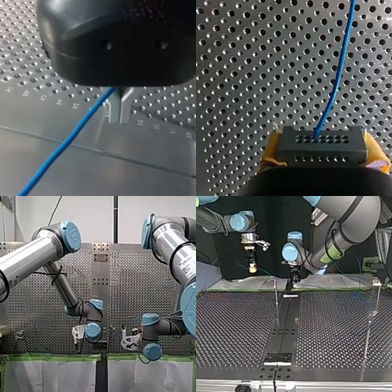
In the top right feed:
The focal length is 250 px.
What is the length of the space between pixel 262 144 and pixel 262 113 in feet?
0.169

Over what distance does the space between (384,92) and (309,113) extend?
4.59 inches

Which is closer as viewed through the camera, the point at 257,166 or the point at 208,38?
the point at 208,38

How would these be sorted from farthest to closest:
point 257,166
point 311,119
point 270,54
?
point 257,166
point 311,119
point 270,54

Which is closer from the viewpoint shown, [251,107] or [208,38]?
[208,38]

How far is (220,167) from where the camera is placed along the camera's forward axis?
1.381 ft

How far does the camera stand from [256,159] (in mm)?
409

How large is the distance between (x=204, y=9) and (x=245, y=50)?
0.070m

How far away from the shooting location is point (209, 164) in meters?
0.420

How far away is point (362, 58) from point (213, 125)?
0.245 meters

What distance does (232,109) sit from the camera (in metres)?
0.380

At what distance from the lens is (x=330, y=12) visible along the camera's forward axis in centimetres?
31.8

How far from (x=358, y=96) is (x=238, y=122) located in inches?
7.36

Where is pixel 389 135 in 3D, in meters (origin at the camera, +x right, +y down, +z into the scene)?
(0.153, 0.059, 0.379)

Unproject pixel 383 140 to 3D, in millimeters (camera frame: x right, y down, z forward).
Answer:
(143, 67, 380)

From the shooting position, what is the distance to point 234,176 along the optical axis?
1.396 ft

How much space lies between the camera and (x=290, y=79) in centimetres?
36.0

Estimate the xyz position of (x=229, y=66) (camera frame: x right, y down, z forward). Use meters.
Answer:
(-0.091, -0.044, 0.361)

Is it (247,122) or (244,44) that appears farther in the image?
(247,122)

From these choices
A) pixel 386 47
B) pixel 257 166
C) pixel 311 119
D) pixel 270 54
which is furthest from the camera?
pixel 257 166

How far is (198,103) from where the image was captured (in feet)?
1.252

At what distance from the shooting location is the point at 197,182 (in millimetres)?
436

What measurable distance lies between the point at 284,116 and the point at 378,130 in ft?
0.482
